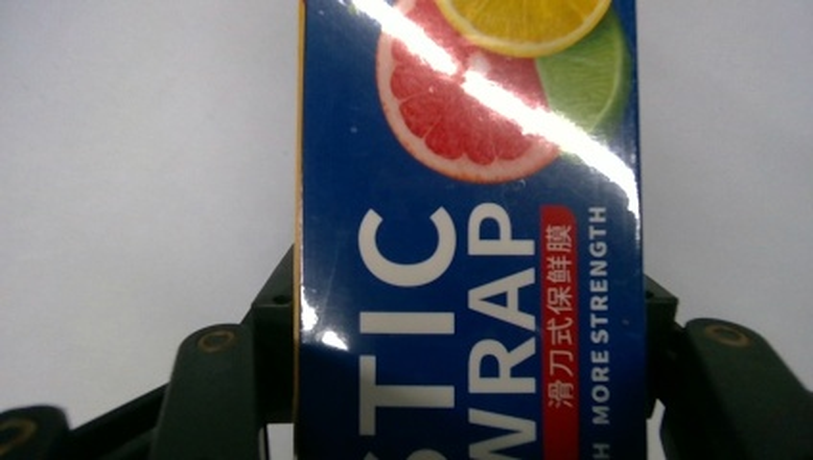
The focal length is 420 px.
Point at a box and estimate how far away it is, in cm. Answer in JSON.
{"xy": [470, 192], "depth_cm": 5.7}
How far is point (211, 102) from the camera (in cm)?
13.4
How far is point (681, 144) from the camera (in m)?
0.133
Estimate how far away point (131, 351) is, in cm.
12.7
